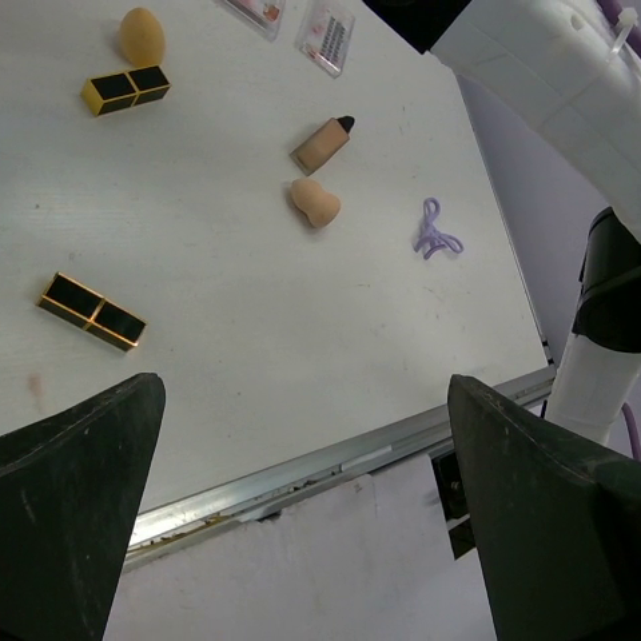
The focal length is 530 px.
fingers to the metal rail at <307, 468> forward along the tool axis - 127 millimeters
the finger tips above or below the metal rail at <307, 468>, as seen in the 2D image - above
